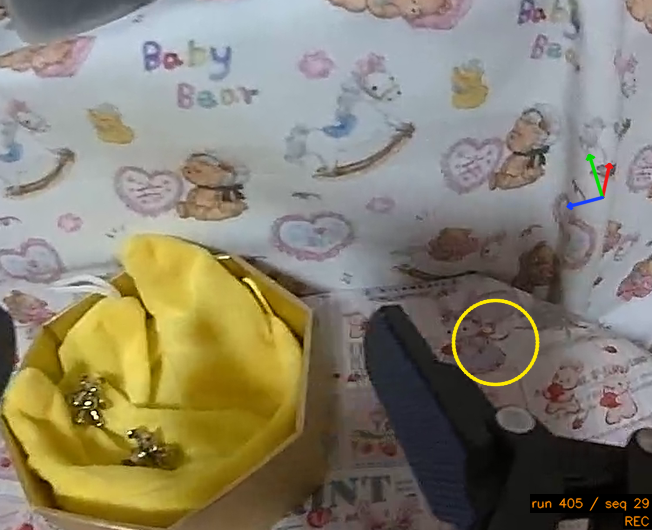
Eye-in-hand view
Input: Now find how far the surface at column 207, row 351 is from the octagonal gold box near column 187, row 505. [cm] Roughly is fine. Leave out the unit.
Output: 7
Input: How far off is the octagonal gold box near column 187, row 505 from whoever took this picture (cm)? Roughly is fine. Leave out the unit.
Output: 15
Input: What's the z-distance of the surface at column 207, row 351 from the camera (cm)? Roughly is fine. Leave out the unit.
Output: 21
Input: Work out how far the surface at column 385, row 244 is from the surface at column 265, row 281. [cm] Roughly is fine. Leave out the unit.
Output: 6
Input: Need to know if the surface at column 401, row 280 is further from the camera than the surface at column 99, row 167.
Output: Yes.
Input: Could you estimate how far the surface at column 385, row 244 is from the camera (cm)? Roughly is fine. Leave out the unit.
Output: 23
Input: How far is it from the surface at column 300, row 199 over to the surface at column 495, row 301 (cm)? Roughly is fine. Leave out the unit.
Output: 10
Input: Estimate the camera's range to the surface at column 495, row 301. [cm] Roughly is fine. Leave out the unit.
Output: 24
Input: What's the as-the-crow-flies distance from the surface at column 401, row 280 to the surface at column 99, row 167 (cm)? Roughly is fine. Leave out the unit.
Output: 14
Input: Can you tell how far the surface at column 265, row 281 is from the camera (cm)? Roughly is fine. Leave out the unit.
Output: 20
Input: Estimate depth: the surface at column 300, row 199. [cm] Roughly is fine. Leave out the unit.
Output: 21
